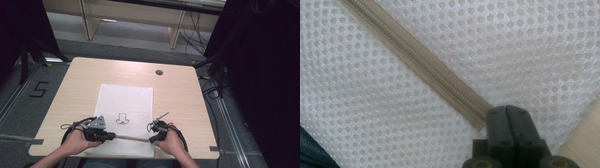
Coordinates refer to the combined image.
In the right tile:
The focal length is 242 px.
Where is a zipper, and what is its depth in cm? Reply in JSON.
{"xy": [409, 49], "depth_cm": 12.0}
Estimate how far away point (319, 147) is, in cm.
21.5
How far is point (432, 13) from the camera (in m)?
0.119
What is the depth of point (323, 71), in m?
0.126
